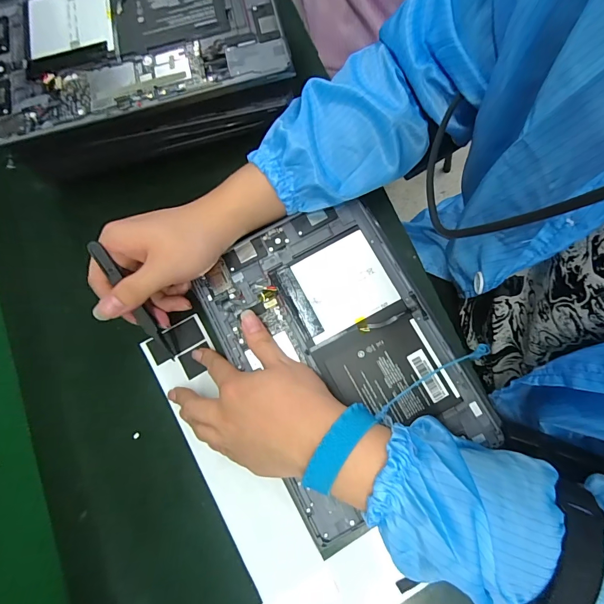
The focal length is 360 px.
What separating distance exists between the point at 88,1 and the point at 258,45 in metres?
0.171

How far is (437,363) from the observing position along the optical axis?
0.285 meters

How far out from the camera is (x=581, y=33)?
17.1 centimetres

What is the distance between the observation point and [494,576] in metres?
0.184

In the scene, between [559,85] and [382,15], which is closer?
[559,85]

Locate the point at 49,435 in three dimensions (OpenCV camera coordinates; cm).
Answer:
(-23.2, 12.7, 36.8)

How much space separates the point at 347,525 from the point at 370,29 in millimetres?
682

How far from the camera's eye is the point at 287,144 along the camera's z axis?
299 millimetres

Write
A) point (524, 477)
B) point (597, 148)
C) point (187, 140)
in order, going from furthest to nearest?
1. point (187, 140)
2. point (524, 477)
3. point (597, 148)

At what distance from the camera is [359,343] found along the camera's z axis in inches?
11.92

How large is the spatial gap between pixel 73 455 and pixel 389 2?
71.5 cm

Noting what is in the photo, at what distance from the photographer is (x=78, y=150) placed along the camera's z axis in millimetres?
354

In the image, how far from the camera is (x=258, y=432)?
0.249 metres

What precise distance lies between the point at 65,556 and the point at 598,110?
0.489m

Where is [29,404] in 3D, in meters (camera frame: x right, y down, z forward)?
(-0.259, 0.101, 0.383)

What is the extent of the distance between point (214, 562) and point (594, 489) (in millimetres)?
292

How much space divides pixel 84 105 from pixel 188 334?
0.206 m

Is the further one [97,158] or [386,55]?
[97,158]

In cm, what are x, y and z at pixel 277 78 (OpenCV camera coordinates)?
(-1.6, -17.9, 30.5)

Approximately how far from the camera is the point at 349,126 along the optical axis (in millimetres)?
304

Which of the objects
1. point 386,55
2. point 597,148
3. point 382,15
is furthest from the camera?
point 382,15

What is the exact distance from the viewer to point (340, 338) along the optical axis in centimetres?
30.6

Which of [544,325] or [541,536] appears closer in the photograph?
[541,536]
